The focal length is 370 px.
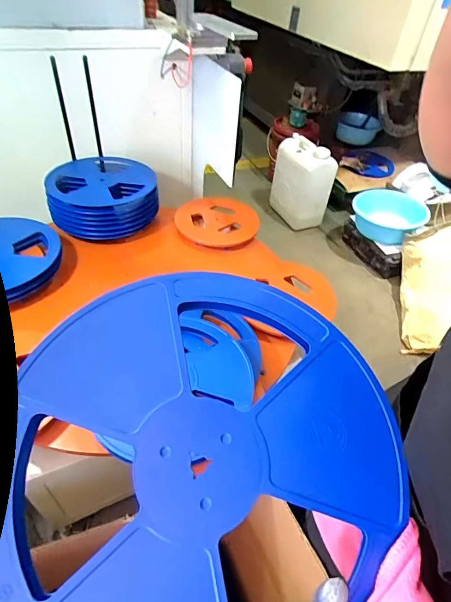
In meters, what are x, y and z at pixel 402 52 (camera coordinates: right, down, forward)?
(0.726, -1.015, 1.527)

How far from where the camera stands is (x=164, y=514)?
0.273 metres

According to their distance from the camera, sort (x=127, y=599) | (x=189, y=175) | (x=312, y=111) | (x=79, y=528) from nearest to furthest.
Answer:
(x=127, y=599) → (x=79, y=528) → (x=189, y=175) → (x=312, y=111)

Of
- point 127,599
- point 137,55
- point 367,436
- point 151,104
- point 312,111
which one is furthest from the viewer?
point 312,111

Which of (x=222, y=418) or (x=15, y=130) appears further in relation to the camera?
(x=15, y=130)

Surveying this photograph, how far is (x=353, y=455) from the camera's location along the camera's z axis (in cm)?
29.9

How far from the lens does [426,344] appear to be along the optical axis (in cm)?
147.6

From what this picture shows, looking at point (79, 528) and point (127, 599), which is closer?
point (127, 599)

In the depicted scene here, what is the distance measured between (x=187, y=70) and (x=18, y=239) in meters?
0.743

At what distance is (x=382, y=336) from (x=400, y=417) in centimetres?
137.2

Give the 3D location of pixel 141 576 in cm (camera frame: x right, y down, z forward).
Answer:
(-5.9, 19.2, 26.0)

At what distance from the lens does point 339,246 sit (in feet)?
6.389

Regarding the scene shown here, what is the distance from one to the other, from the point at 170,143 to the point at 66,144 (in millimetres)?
365

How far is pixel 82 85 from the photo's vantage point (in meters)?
1.116

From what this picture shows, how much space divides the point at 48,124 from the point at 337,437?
1.235m

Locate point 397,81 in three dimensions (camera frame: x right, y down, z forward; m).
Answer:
(0.935, -1.196, 2.031)

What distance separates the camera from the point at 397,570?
265 mm

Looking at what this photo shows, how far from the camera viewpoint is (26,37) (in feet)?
3.195

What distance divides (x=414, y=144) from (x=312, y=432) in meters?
2.497

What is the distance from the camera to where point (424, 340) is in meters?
1.490

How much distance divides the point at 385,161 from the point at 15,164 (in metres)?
1.964

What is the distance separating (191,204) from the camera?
120.8cm

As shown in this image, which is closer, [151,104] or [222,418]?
[222,418]
